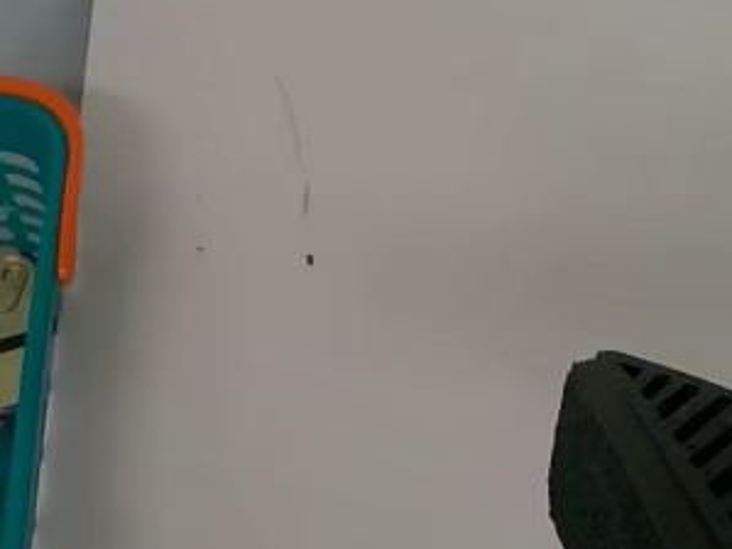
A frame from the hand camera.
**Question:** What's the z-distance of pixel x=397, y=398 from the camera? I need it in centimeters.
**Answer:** 47.0 centimeters or so.

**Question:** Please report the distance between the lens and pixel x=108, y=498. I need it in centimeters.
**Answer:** About 43.1 centimeters.

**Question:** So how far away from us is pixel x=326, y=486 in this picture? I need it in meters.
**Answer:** Approximately 0.445 meters.

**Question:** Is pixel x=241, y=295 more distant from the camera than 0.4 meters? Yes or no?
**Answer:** Yes

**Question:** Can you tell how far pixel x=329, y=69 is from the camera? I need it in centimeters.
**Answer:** Approximately 56.2 centimeters.

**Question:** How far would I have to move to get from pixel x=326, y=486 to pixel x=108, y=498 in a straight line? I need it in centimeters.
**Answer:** My estimate is 10.1 centimeters.

